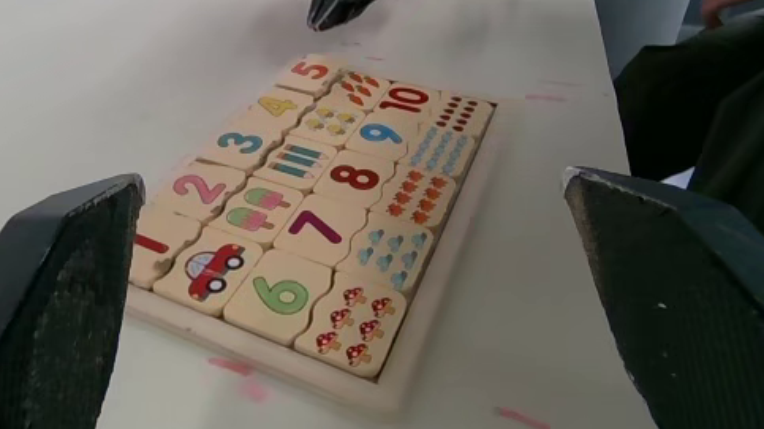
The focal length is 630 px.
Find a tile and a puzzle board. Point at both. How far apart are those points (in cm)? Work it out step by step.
Tile: at (285, 285), depth ≈ 21.9 cm
Puzzle board: at (299, 247), depth ≈ 23.5 cm
Difference in the image plane ≈ 1.2 cm
Depth difference = 23.5 - 21.9 = 1.6 cm
Straight-line distance = sqrt(difference in the image plane^2 + depth difference^2) = sqrt(1.2^2 + 1.6^2) = 2.0 cm
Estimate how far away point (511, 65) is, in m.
0.369
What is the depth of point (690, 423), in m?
0.071
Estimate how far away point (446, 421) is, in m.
0.181
